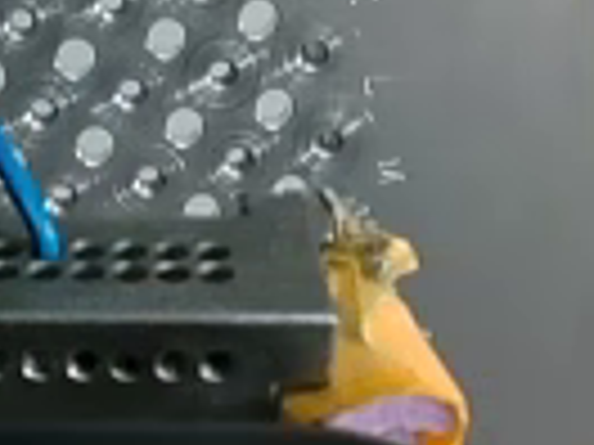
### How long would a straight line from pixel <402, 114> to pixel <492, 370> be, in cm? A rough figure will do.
7 centimeters

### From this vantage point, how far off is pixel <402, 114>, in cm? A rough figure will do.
30 centimeters

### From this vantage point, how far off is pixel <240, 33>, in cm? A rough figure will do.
29 centimeters

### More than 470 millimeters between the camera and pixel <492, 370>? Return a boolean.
false

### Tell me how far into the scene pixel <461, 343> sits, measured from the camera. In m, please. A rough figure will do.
0.32 meters

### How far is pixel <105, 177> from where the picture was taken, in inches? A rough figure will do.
12 inches

